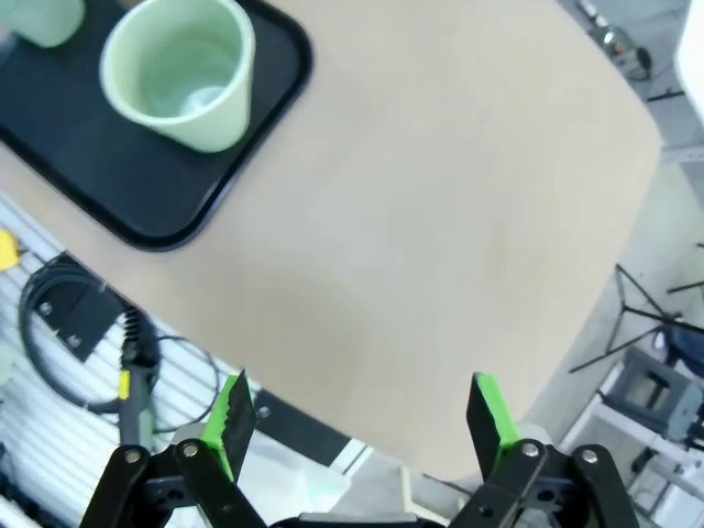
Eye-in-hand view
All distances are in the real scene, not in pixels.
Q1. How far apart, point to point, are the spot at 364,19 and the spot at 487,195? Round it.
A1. Approximately 23 cm

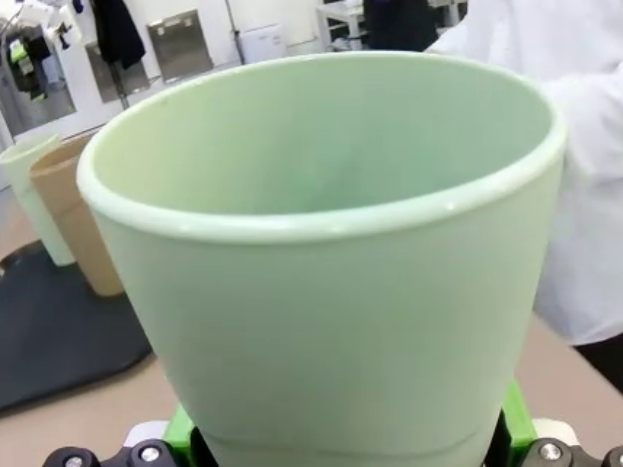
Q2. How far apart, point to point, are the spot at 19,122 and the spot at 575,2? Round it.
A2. Approximately 439 cm

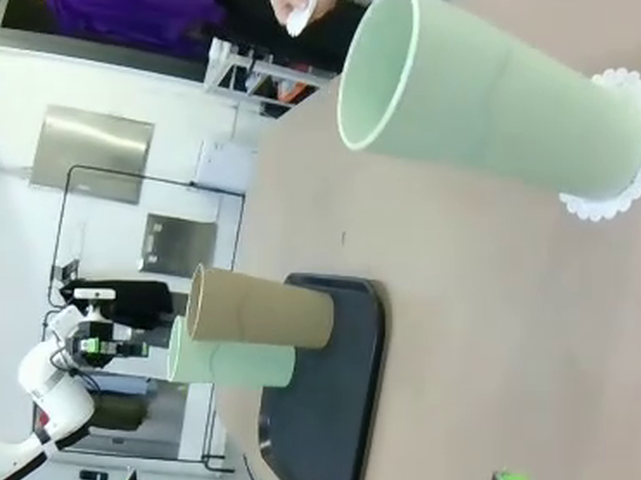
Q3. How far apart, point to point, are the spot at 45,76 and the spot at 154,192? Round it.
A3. Approximately 124 cm

